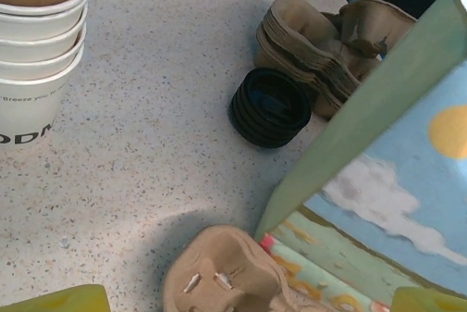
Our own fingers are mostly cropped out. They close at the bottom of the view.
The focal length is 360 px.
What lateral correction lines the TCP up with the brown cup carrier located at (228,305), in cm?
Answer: That's 1.9 cm left.
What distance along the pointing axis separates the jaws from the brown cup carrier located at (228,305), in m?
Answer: Something like 0.173 m.
